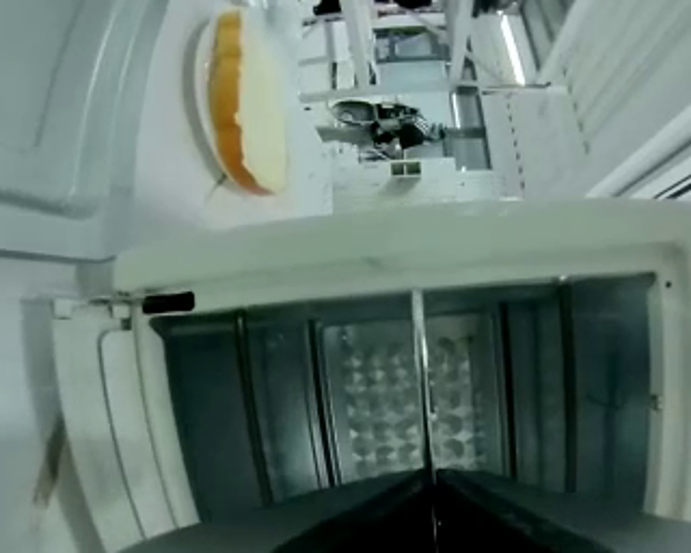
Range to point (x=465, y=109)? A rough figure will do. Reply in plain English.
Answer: I'd estimate 4522 millimetres.
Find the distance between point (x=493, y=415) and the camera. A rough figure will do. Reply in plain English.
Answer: Close to 304 millimetres.
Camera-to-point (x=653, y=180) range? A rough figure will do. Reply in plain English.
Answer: Looks like 1638 millimetres.
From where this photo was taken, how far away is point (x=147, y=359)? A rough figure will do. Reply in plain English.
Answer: 127 millimetres from the camera.
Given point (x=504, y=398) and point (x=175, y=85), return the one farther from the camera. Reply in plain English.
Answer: Looks like point (x=504, y=398).
